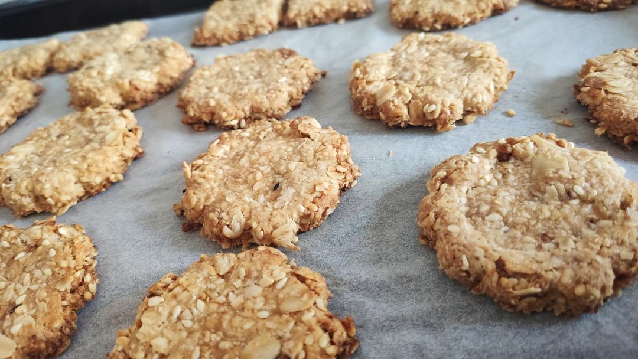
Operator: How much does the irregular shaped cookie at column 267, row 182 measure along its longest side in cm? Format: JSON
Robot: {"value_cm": 6.5}
